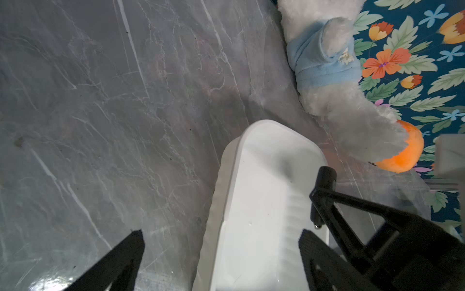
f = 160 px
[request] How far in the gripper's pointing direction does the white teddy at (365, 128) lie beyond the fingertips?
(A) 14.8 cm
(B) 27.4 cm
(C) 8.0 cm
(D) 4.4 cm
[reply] A
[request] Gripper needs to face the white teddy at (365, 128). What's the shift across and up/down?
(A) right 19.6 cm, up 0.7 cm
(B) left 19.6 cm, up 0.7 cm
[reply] A
